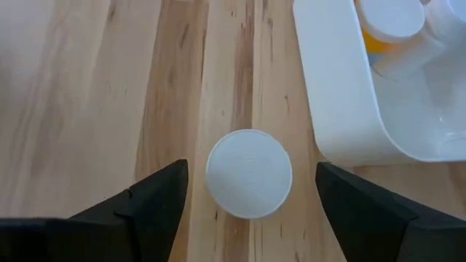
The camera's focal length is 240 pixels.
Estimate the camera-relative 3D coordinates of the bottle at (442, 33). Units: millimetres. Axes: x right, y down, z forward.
(153, -73, 171)
